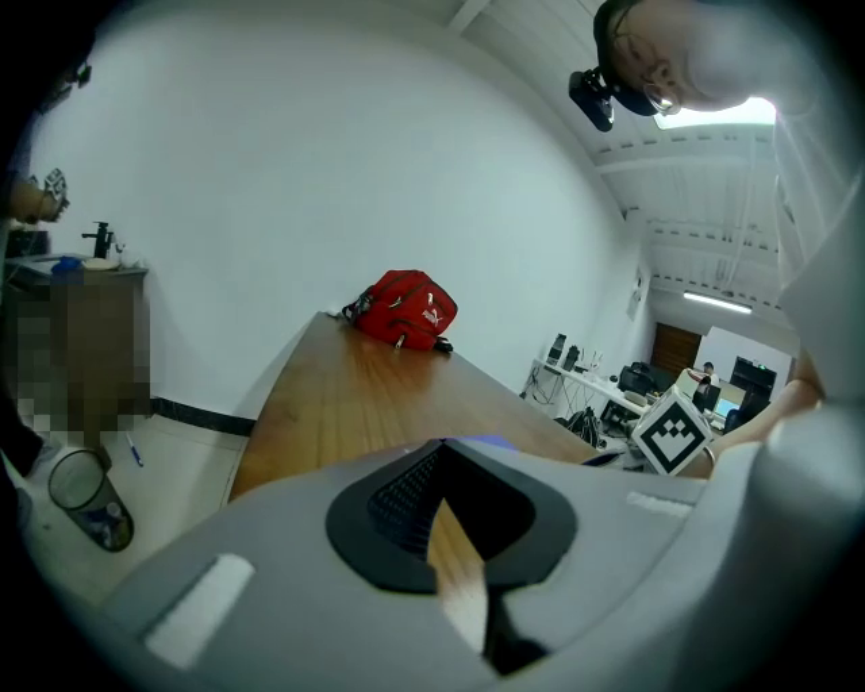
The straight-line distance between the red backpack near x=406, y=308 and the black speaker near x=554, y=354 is 125.0 centimetres.
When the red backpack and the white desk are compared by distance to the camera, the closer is the red backpack.
